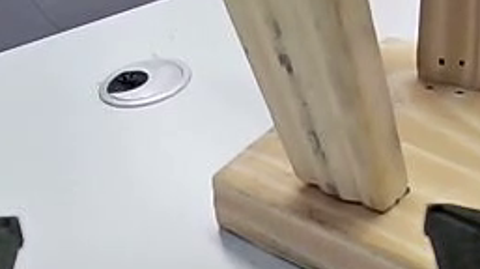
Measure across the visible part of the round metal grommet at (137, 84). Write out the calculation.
Physical span: about 6.0 cm
Edges: (99, 94), (190, 72)
Apparent span = sqrt((190 - 99)^2 + (94 - 72)^2) = 94 px
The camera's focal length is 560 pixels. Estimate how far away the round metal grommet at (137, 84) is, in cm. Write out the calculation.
Distance = focal length * physical span / apparent span = 560 * 6.0 / 94 = 35.7 cm
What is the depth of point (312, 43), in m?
0.157
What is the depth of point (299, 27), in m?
0.156
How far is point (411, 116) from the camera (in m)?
0.238
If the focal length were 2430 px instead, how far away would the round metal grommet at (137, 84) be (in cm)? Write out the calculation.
Distance = focal length * physical span / apparent span = 2430 * 6.0 / 94 = 155.1 cm
